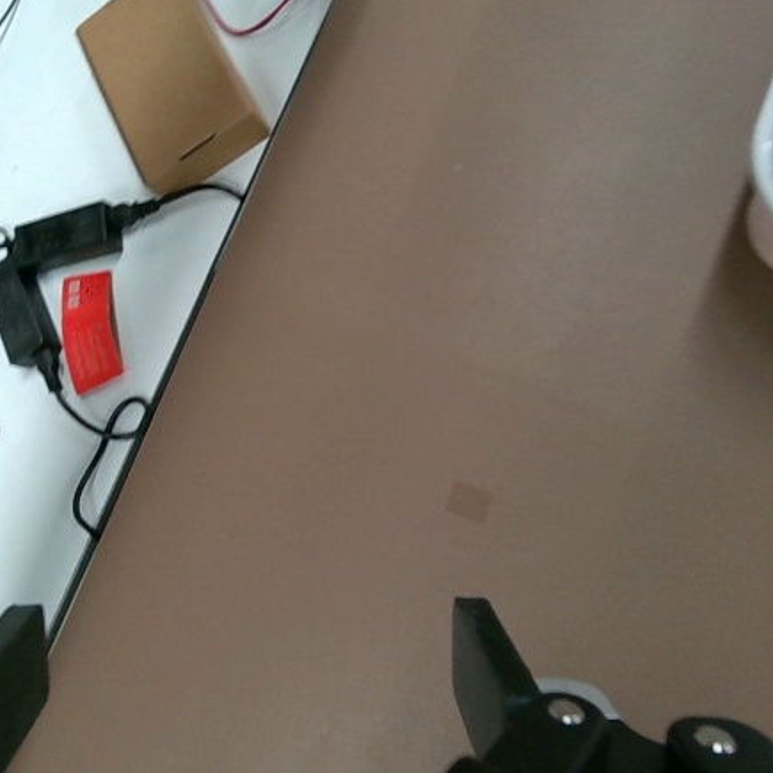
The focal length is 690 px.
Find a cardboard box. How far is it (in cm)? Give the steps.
Location: (171, 73)
Edge pixels: (108, 109), (225, 48)
Apparent span = √((225 − 108)² + (109 − 48)²) = 132 px
True span ≈ 12.7 cm
Depth = focal length × true span / apparent span = 690 × 12.7 / 132 = 66.4 cm
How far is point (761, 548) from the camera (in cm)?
44.9
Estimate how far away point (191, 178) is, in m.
0.64
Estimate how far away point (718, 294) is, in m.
0.48
